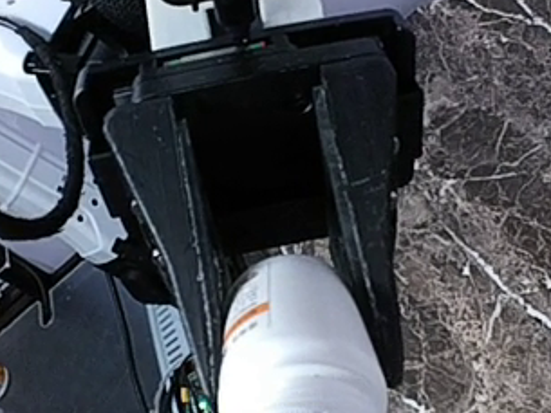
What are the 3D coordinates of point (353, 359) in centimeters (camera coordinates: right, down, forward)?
(1.3, 2.7, 10.5)

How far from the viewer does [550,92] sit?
51.3 centimetres

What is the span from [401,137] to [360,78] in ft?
0.143

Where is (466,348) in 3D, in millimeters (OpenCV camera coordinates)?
(144, 109, 447)

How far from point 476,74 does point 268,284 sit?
508 millimetres

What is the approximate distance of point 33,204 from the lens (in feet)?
1.515

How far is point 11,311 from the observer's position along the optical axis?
0.839 m

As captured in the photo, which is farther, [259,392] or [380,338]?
[380,338]

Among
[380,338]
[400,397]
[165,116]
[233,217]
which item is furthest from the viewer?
[400,397]

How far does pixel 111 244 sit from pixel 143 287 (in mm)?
56

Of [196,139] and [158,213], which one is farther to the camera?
[196,139]

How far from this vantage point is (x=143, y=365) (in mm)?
630

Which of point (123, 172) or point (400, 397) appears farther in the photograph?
point (400, 397)

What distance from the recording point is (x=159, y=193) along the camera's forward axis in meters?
0.144

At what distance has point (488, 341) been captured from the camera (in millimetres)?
439

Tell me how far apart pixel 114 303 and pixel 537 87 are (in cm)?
51.6

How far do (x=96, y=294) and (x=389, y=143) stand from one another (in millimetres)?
657

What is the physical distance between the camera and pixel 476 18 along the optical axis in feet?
2.006

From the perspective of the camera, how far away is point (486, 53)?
580 millimetres

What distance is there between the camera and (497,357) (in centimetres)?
42.8

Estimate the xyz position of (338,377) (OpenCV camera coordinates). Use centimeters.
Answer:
(1.0, 2.9, 10.0)

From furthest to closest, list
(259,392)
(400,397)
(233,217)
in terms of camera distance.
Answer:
(400,397), (233,217), (259,392)

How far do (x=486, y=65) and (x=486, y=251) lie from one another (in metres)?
0.202
